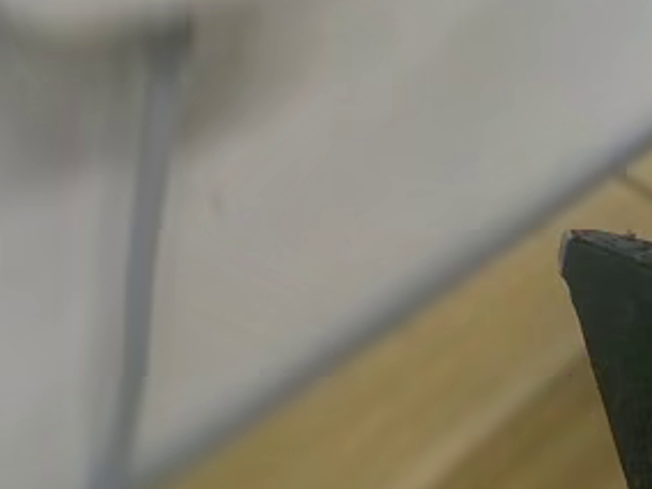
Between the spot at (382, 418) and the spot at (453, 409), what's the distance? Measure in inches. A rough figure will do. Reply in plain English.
The distance from the spot at (382, 418) to the spot at (453, 409) is 1in.
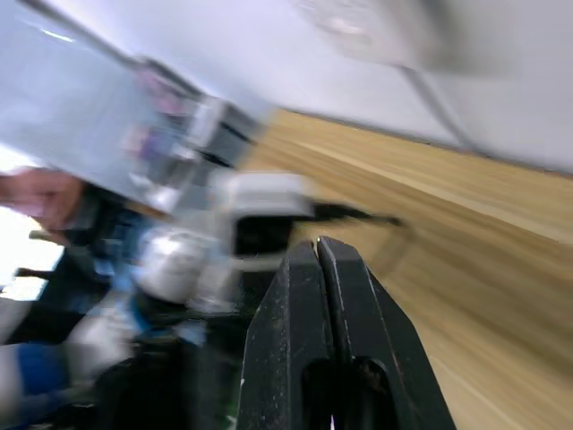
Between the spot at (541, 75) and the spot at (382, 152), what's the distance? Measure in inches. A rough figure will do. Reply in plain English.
The distance from the spot at (541, 75) to the spot at (382, 152) is 9in.
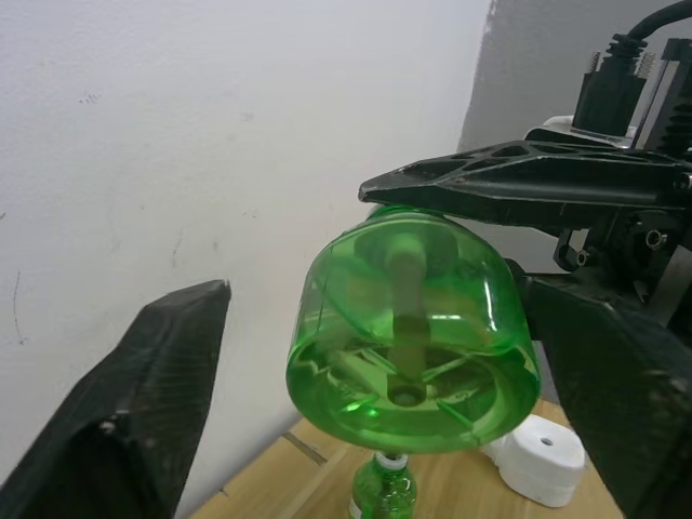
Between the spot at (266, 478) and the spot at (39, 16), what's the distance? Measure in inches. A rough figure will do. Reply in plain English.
The distance from the spot at (266, 478) to the spot at (39, 16) is 12in.
